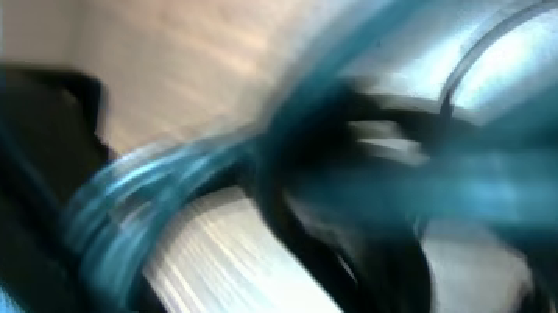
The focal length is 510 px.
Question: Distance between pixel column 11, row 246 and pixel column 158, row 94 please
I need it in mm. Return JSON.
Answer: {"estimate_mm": 508}

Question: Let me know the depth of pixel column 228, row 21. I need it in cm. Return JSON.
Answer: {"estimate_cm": 49.0}

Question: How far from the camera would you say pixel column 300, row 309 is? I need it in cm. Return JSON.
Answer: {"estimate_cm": 37.2}

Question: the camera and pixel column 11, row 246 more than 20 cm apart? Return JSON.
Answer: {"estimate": false}

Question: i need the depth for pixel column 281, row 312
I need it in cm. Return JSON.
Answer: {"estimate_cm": 38.8}

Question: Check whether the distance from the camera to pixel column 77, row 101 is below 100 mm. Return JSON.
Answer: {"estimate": false}

